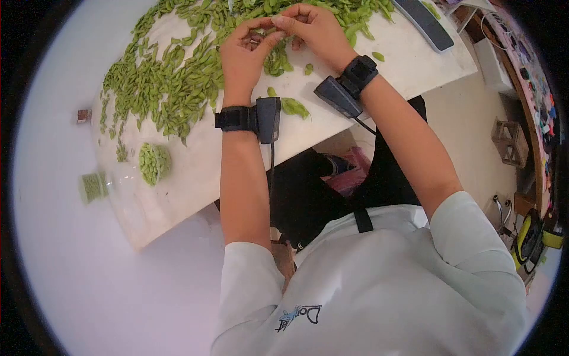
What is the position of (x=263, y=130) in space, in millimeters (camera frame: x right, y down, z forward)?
(-43, -83, 257)

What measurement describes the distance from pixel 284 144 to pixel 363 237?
229mm

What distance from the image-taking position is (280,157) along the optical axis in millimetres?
301

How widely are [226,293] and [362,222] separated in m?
0.297

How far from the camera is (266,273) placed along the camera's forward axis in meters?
0.238

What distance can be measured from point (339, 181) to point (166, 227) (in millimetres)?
557

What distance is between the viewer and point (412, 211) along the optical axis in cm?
35.2

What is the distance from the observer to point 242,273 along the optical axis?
0.739ft

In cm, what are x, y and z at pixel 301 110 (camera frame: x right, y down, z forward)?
(1.5, -11.8, 26.7)

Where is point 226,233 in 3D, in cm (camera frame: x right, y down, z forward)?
(-10.8, 7.8, 28.0)

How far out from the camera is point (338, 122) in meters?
0.276

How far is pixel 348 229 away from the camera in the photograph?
14.74 inches

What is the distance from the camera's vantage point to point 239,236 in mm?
279

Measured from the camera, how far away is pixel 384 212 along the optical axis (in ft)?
1.233

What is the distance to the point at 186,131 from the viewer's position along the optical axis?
31.1cm
